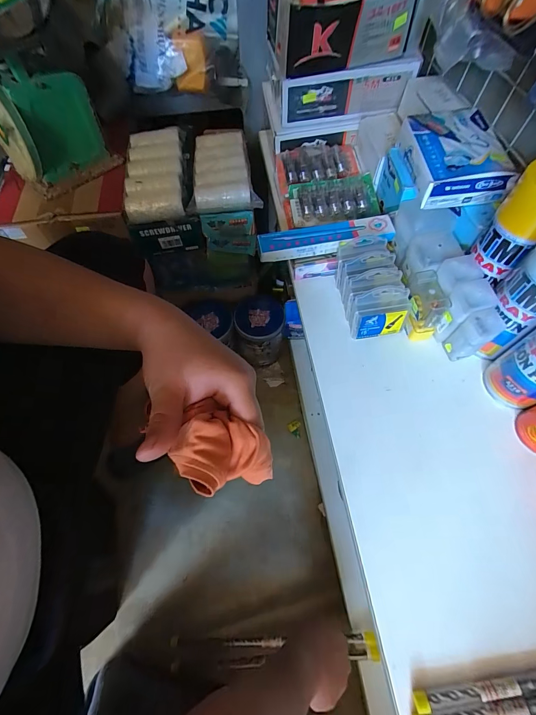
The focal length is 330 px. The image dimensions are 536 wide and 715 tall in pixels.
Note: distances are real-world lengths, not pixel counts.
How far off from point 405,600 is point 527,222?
417mm

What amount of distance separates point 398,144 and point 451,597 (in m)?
0.584

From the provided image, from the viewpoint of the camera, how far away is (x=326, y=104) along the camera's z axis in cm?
53.0

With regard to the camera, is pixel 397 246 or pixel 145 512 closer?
pixel 397 246

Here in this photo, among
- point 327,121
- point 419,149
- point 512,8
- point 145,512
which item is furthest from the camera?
point 145,512

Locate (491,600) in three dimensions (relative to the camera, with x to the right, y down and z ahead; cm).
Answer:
(22.7, 24.5, 35.9)

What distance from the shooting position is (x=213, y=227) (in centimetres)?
55.2

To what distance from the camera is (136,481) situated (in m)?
0.703

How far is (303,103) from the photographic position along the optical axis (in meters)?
0.522

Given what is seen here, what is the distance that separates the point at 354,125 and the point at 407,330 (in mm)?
390

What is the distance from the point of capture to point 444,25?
0.399 m

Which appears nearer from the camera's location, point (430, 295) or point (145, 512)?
point (430, 295)

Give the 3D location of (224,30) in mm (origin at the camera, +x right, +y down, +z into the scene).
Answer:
(-82, -614, 565)

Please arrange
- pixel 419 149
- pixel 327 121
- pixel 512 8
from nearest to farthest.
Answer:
pixel 512 8, pixel 419 149, pixel 327 121

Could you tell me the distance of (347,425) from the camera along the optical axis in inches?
19.28

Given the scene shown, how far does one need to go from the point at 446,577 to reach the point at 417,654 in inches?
3.15

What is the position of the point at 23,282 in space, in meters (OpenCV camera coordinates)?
(-0.226, -0.071, 0.288)

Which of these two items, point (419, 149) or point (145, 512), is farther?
point (145, 512)

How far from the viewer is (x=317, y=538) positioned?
694mm

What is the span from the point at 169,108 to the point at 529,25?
2.000 ft

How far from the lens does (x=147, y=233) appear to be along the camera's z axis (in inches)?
21.18

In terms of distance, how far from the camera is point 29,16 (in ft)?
1.197

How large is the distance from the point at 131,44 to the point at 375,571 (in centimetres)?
90.4
